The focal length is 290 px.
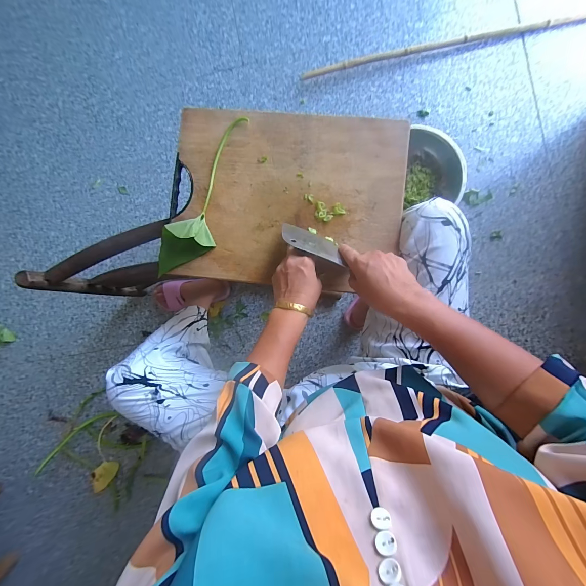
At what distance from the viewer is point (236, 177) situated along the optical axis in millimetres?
496

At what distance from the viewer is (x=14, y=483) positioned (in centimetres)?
92.6

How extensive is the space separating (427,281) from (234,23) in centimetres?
105.0

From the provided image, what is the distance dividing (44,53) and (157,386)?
1280 mm

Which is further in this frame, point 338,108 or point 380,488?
point 338,108

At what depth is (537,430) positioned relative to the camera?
0.262m

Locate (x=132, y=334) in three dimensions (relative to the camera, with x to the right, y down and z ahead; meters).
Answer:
(-0.516, 0.133, 0.918)

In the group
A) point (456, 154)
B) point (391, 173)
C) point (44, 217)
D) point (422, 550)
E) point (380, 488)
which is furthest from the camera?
point (44, 217)

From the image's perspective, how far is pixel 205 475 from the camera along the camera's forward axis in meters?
0.260

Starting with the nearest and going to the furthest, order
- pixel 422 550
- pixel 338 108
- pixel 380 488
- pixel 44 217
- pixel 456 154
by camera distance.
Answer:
pixel 422 550 < pixel 380 488 < pixel 456 154 < pixel 338 108 < pixel 44 217

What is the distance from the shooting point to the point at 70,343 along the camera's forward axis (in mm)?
930

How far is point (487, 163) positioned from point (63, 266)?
1082 millimetres

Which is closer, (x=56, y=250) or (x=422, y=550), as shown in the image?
(x=422, y=550)

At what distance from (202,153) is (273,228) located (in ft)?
0.614

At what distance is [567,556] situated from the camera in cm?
14.3

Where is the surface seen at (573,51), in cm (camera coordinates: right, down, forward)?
(79.5, -68.6, 80.9)

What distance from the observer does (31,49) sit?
998 mm

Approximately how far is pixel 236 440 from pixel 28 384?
3.559 feet

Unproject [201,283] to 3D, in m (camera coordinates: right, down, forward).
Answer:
(-0.263, -0.027, 0.815)

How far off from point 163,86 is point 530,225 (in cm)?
121.0

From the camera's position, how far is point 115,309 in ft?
3.034

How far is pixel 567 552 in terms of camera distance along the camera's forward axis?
5.64 inches

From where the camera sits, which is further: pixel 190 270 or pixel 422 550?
pixel 190 270
